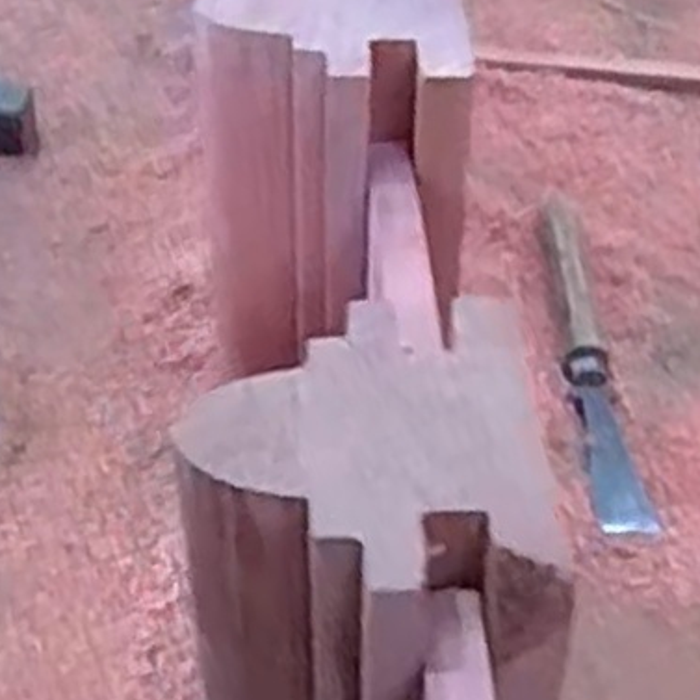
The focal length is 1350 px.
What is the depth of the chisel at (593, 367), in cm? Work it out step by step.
Edges: (541, 207), (631, 537)
Physical span ~ 23.3 cm
Span in the image = sqrt((631 - 541)**2 + (537 - 207)**2) = 342 px
Depth = focal length * physical span / span in the image = 1350 * 23.3 / 342 = 92.0 cm
